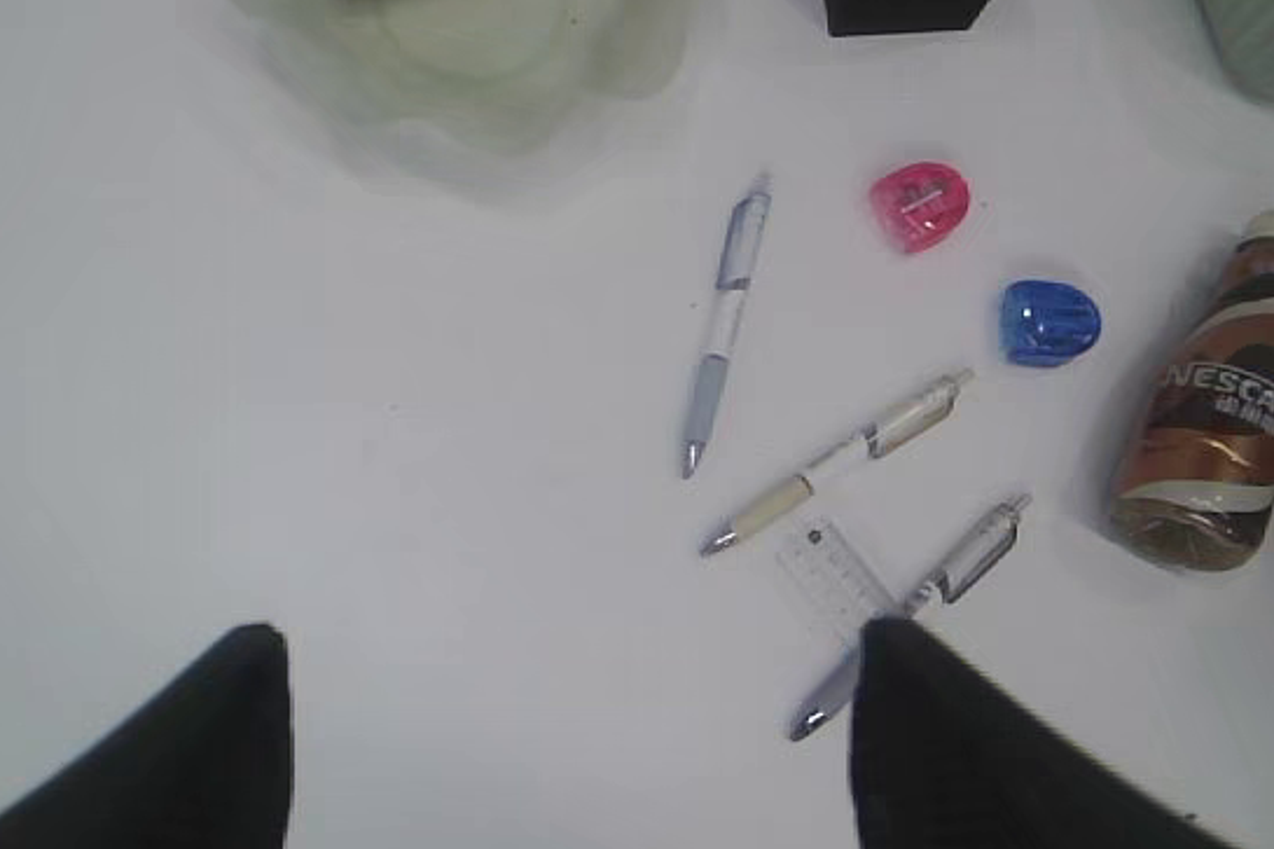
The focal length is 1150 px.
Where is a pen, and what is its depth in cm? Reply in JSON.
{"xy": [744, 235], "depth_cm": 51.9}
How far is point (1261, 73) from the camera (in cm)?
54.8
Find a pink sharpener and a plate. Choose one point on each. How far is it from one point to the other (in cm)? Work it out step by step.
Pink sharpener: at (919, 204), depth ~ 52.2 cm
Plate: at (573, 8), depth ~ 55.1 cm
Gap in the image plane ~ 18.4 cm
Depth gap = 55.1 - 52.2 = 2.9 cm
Distance = sqrt(gap in the image plane**2 + depth gap**2) = sqrt(18.4**2 + 2.9**2) = 18.6 cm
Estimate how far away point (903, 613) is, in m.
0.482
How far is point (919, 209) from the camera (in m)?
0.521
